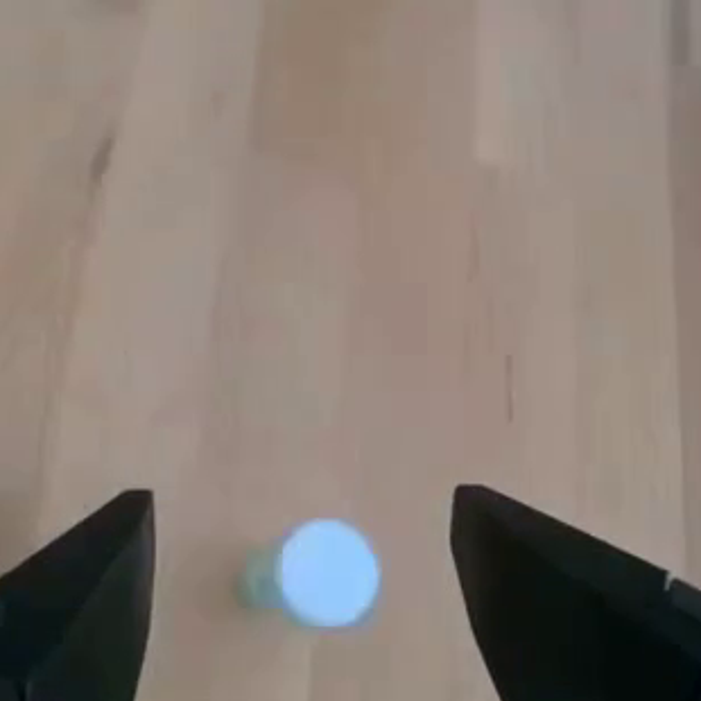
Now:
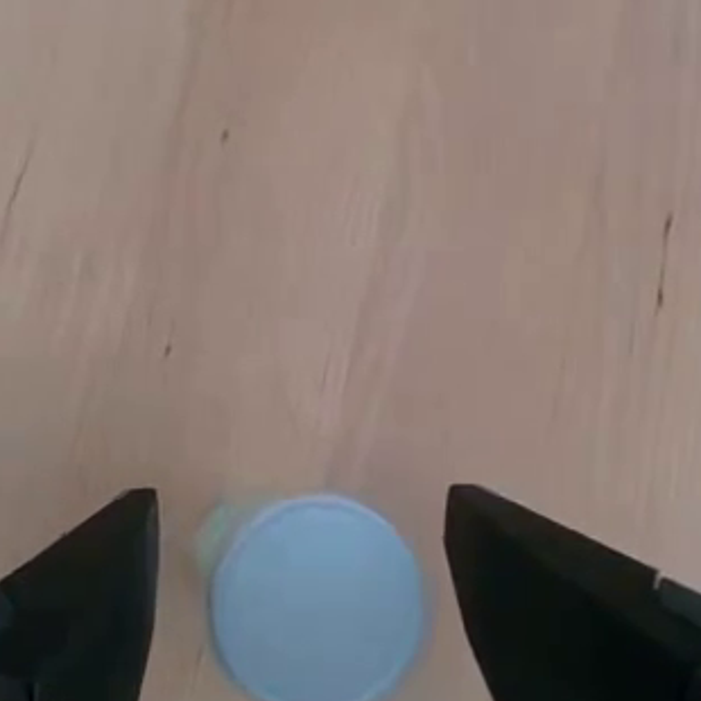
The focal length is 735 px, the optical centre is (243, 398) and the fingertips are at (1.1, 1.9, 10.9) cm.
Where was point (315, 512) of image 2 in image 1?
[320, 529]
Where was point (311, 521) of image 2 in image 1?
[319, 534]
